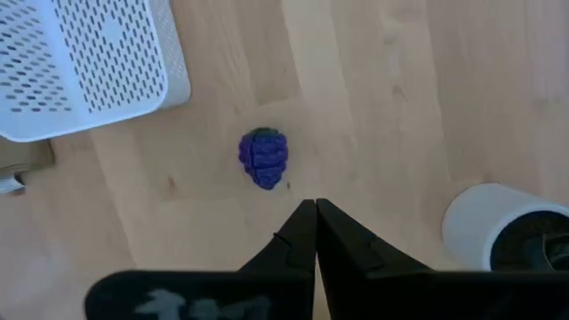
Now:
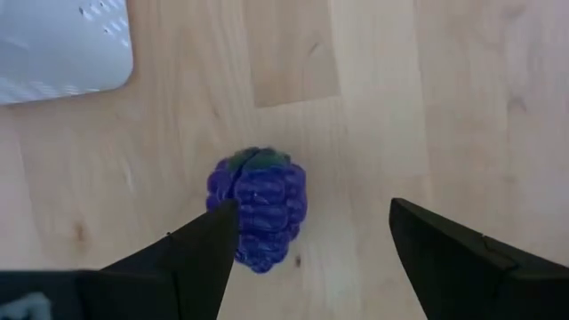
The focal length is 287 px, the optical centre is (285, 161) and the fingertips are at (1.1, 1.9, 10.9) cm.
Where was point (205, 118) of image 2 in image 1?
[232, 114]
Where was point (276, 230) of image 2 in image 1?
[274, 165]
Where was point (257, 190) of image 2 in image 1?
[263, 147]
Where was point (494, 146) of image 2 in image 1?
[388, 115]
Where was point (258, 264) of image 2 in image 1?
[266, 184]
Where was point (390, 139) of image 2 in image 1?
[331, 116]
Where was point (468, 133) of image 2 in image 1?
[373, 109]
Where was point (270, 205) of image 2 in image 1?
[270, 154]
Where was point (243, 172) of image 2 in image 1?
[255, 139]
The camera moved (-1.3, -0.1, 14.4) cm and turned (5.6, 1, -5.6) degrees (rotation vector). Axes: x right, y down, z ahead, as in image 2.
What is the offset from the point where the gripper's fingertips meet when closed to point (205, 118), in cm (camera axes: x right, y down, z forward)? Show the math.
Match in image 1: (232, 114)
Lens distortion: small
Without the rotation = (232, 114) rotated by (-5.6, -1, 5.6) degrees = (231, 137)
Shift in x = 231 − 205 = 26 px
Pixels from centre = 231 − 285 = -54 px
Depth = (focal length × move right − pixels from centre × move ahead) / shift = (287 × (-1.3) − (-54) × 14.4) / 26 = (-373.1 − (-777.6)) / 26 = 404.5 / 26 = 15.6 cm
Right of the camera = (x − centre x) × depth / focal length = (205 − 285) × 15.6 / 287 = -4.3 cm
Down from the camera = (y − centre y) × depth / focal length = (118 − 161) × 15.6 / 287 = -2.3 cm
Offset = (right, down, depth) − fingertips = (-4.3, -2.3, 15.6) − (1.1, 1.9, 10.9) = (-5.4, -4.2, 4.7) cm
Is that point where the fingertips would close? no
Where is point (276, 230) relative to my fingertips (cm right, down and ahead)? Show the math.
Match in image 1: (274, 165)
Lens distortion: small
Without the rotation = (274, 165) rotated by (-5.6, -1, 5.6) degrees = (267, 192)
Shift in y = 192 − 230 = -38 px
Pixels from centre = 192 − 161 = 31 px
Depth = (focal length × move down − pixels from centre × move ahead) / shift = (287 × (-0.1) − 31 × 14.4) / (-38) = (-28.7 − 446.4) / (-38) = -475.1 / (-38) = 12.5 cm
Right of the camera = (x − centre x) × depth / focal length = (276 − 285) × 12.5 / 287 = -0.4 cm
Down from the camera = (y − centre y) × depth / focal length = (230 − 161) × 12.5 / 287 = 3.0 cm
Offset = (right, down, depth) − fingertips = (-0.4, 3.0, 12.5) − (1.1, 1.9, 10.9) = (-1.5, 1.1, 1.6) cm
Is that point where the fingertips would close? maybe
